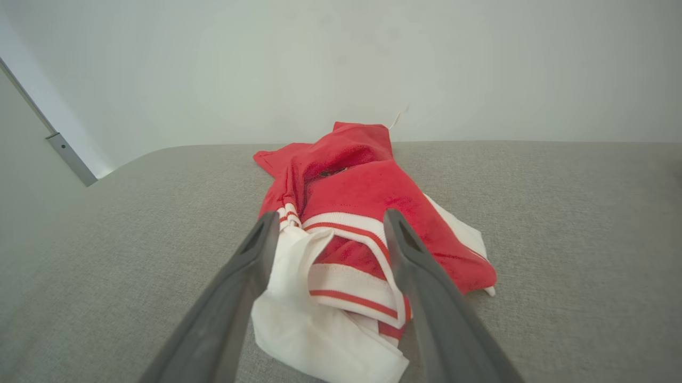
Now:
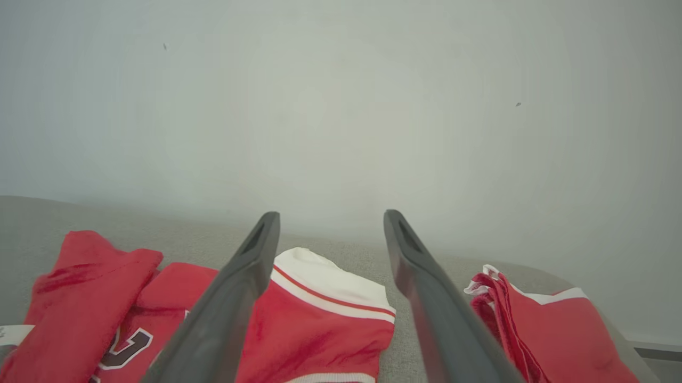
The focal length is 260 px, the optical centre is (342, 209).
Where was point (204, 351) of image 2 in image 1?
on the gripper
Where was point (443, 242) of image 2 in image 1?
[609, 132]
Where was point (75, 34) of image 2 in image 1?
out of view
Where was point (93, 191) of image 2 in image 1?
[230, 131]
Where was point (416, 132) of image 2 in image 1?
out of view
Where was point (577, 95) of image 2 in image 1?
out of view
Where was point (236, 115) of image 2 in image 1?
[366, 16]
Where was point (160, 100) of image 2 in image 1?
[287, 18]
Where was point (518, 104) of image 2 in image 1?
out of view
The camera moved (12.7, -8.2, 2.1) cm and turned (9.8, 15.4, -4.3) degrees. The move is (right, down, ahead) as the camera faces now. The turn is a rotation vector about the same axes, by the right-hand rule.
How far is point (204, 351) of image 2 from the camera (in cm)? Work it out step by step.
In image 1: it moves with the camera, so can't triangulate
Estimated depth ~ 5.7 cm
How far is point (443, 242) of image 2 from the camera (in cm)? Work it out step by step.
In image 1: (609, 132)
Lens distortion: too large to triangulate
Estimated depth ~ 51.7 cm
